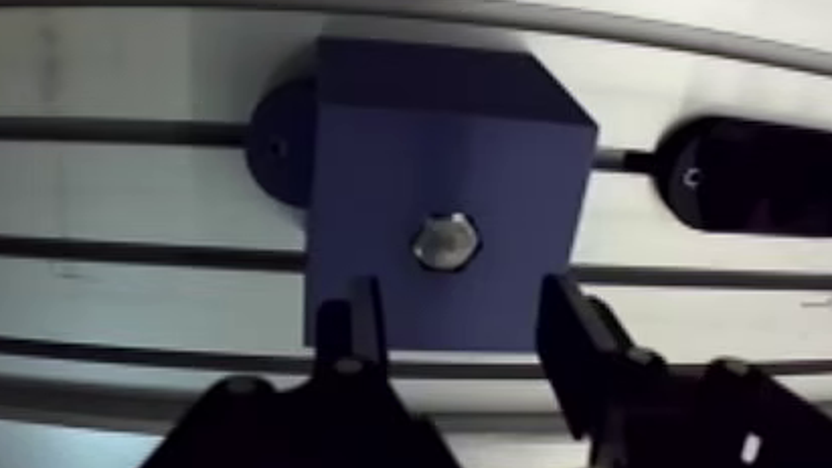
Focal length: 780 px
The physical width of the bolt seen at (446,246) comes out to nineteen millimetres.
